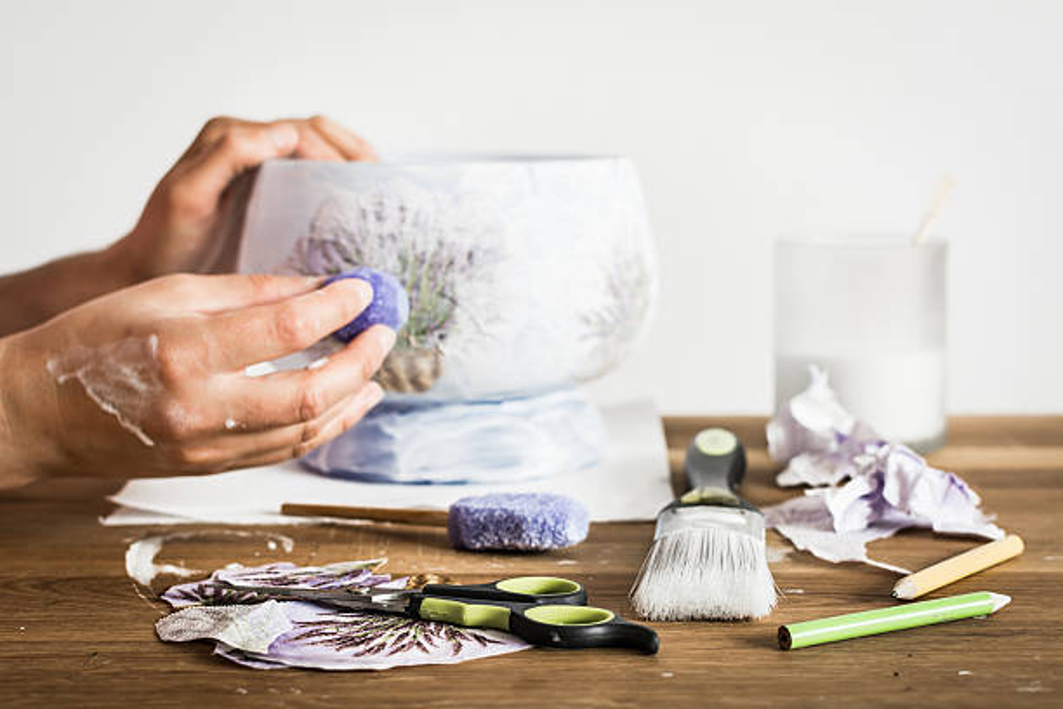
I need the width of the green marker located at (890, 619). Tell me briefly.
It's about 0.9 cm across.
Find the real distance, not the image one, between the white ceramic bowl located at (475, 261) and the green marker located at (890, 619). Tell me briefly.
It's about 31.6 cm.
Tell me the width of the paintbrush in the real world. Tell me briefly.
I'd estimate 4.9 cm.
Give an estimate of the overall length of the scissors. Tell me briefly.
18.0 cm end to end.
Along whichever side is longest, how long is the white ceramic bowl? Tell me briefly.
Roughly 21.7 cm at its longest.
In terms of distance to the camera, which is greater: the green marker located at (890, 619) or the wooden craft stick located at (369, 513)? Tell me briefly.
I'd go with the wooden craft stick.
